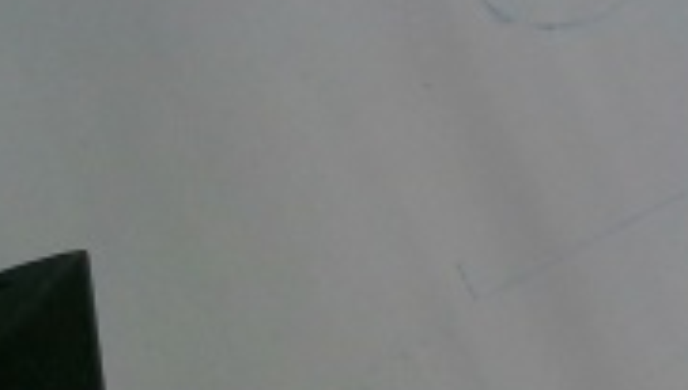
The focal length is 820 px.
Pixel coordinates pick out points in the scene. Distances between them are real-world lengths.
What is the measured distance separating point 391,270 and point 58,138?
137 millimetres

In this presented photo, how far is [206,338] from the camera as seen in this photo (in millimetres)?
314

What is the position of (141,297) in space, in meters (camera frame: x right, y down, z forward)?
(-0.076, 0.039, 0.316)

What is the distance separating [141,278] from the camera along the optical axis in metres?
0.32

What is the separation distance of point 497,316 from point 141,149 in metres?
0.15

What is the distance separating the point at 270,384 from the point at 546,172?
5.21 inches

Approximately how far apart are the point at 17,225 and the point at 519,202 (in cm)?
19.2

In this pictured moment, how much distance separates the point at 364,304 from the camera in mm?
311

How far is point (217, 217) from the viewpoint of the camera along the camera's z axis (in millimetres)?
317

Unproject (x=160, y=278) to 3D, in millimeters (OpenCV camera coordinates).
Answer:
(-69, 32, 316)

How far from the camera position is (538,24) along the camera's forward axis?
0.31 metres

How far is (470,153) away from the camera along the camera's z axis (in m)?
0.31

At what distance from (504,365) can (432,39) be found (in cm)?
12.7

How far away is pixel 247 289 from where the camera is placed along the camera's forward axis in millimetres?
314

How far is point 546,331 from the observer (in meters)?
0.31

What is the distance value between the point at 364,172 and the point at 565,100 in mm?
81

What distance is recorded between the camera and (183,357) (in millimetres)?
314

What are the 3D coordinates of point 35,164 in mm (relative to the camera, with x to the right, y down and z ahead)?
(-117, -11, 322)
